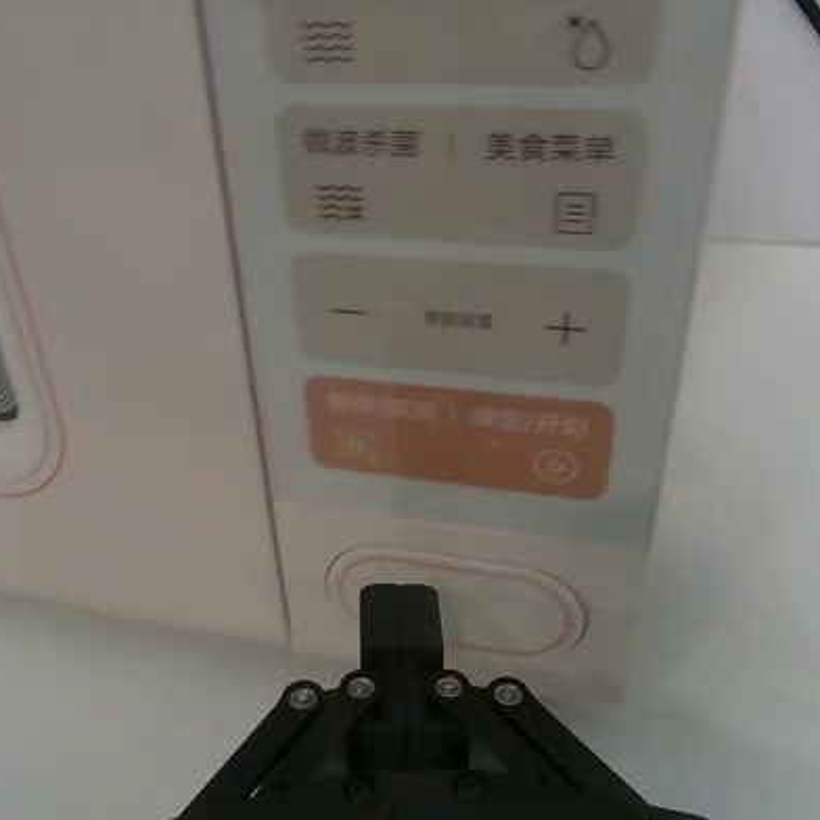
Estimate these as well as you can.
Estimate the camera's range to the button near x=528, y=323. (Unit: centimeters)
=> about 14.5 cm
